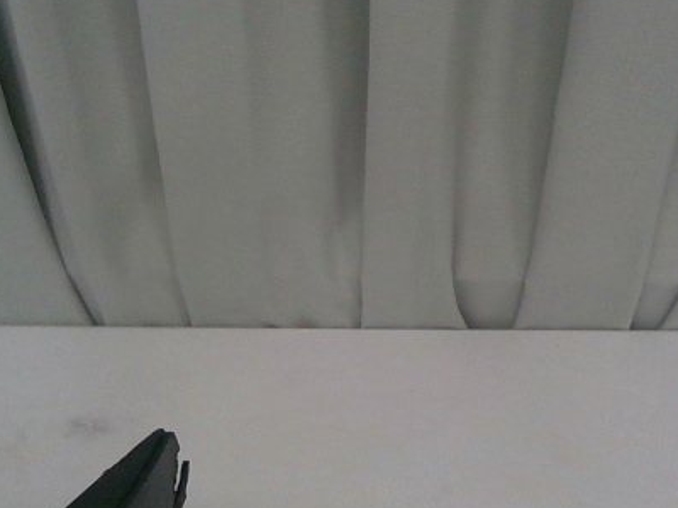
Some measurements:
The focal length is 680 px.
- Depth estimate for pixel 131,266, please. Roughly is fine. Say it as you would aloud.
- fifty-five centimetres
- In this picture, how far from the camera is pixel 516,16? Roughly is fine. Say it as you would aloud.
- forty-three centimetres
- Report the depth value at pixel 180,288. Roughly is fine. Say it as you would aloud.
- fifty-six centimetres
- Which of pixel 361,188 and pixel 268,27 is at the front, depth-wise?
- pixel 268,27
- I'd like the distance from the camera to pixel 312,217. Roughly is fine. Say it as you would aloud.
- fifty-one centimetres
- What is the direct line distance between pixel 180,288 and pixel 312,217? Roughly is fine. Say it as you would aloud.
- thirteen centimetres
